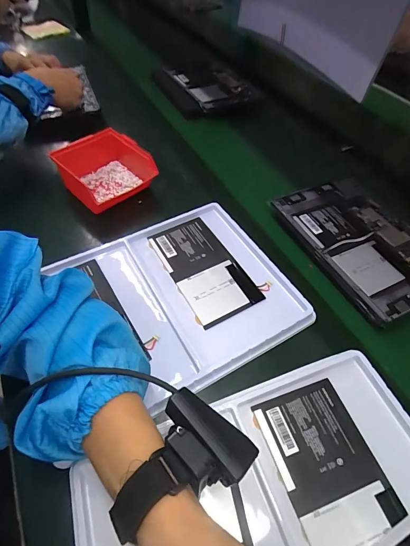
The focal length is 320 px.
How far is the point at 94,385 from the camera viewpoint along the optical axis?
9.37 inches

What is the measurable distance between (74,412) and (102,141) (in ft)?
1.60

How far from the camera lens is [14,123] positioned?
496 millimetres

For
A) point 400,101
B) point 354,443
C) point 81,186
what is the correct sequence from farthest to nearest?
point 400,101 > point 81,186 > point 354,443

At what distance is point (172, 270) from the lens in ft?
1.43

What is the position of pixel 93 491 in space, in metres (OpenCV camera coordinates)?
(-0.098, 0.193, 0.279)

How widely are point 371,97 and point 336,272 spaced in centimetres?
63.0

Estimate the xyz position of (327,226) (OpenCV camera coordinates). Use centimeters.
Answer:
(19.1, -7.2, 49.3)

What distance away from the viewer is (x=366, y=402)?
0.33 meters

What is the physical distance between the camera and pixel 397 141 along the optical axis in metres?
1.06

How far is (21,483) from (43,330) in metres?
0.15

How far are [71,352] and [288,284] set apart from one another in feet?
0.91

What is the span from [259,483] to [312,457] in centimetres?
5.7

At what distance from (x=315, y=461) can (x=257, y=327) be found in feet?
0.47

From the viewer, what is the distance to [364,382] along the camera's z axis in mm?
342

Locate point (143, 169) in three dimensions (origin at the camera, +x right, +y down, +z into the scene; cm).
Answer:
(-10.6, -17.9, 54.5)

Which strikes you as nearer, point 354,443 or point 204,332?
point 354,443

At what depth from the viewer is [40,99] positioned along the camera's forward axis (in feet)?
1.82

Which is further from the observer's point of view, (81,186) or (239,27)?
(239,27)

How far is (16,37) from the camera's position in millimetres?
1032

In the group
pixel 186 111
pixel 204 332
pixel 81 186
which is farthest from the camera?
pixel 186 111

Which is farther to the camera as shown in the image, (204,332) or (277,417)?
(204,332)

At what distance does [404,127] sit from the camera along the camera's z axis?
1019mm
